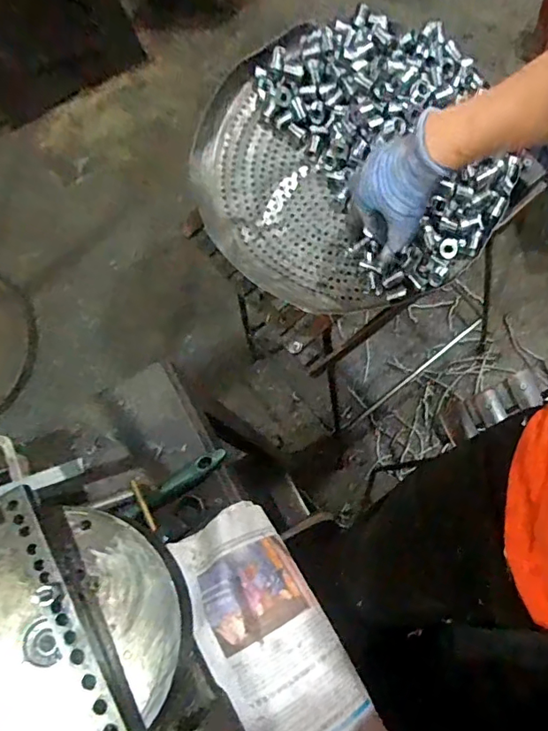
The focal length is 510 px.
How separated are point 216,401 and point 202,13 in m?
1.132

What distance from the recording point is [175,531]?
0.509 metres

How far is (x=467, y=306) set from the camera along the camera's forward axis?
128.1cm

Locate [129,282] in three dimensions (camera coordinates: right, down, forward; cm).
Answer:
(-36.4, -19.8, 157.1)

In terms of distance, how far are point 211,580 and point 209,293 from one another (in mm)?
1185

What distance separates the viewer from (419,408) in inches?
48.08

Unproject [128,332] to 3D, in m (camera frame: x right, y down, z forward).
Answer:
(-0.370, -0.060, 1.554)

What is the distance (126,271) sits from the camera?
5.156 ft

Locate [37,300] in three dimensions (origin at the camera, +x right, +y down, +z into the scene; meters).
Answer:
(-0.604, -0.143, 1.593)

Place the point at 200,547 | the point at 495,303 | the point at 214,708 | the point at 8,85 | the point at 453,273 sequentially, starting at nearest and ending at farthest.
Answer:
the point at 214,708 → the point at 200,547 → the point at 453,273 → the point at 495,303 → the point at 8,85

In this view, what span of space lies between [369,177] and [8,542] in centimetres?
44.4

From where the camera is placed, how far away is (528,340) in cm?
123.7

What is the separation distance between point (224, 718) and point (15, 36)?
182.5cm

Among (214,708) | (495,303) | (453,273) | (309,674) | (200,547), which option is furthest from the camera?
(495,303)

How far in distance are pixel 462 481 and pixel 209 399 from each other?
2.937ft

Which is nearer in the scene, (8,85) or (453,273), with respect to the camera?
(453,273)

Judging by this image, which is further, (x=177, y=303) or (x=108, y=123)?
(x=108, y=123)

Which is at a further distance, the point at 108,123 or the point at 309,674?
the point at 108,123

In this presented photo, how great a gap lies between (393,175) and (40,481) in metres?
0.434

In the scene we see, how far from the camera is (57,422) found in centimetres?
143.5

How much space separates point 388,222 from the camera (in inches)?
20.49

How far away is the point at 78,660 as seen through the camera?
0.360 m

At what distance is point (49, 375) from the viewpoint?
152.1 cm
